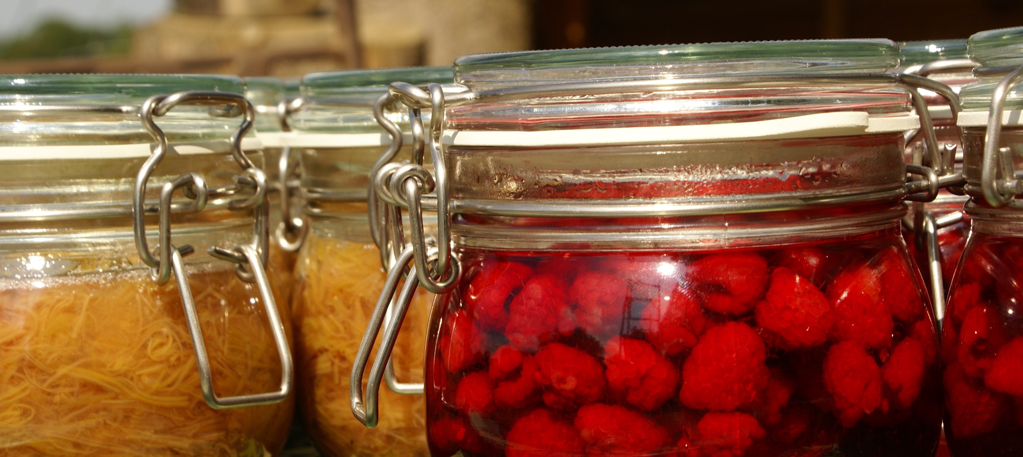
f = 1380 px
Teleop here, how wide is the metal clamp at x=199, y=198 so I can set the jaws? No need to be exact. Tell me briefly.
I'd put it at 0.03 m.

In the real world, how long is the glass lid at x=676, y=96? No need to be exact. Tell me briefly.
around 0.09 m

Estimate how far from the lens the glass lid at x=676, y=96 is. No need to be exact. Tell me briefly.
About 0.27 m from the camera.

